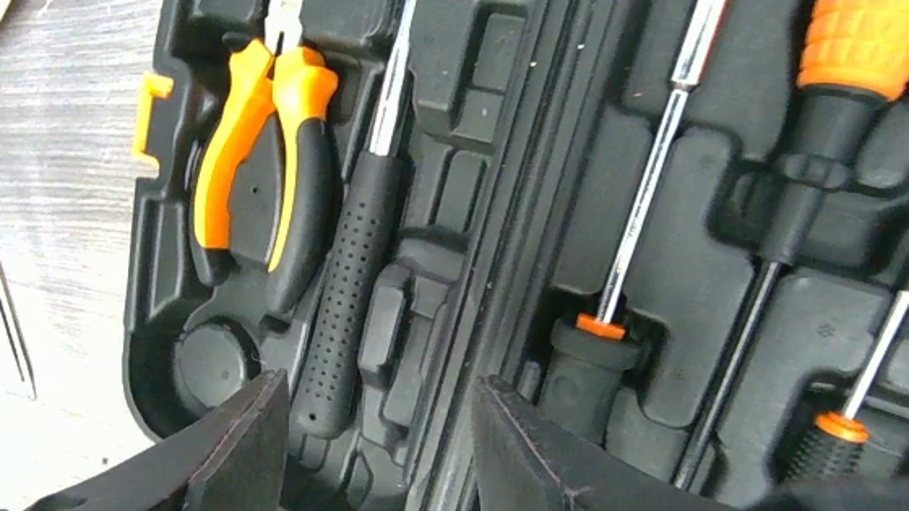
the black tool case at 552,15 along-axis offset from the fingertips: 88 mm.
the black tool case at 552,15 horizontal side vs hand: Right.
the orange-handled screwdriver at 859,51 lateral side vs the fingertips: Right.
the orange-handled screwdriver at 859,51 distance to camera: 143 mm.
